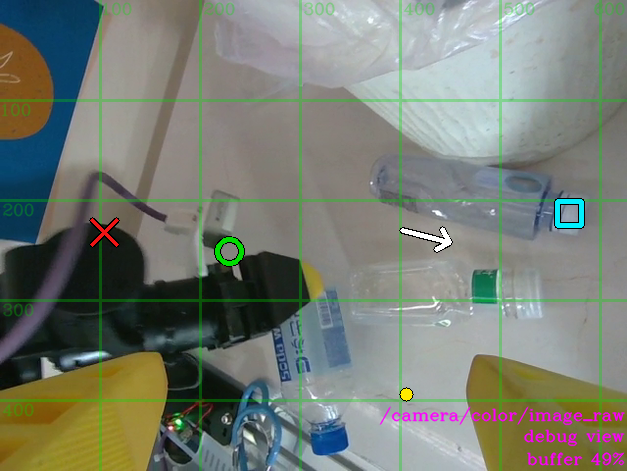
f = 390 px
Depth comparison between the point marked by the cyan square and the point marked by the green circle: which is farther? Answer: Looks like the point marked by the green circle.
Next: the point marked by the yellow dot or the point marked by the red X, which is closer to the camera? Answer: Closer: the point marked by the red X
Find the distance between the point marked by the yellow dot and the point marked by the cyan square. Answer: About 21.8 centimetres.
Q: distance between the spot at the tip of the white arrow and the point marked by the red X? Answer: Somewhere around 29.8 centimetres.
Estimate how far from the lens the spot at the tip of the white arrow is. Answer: Looks like 37.6 centimetres.
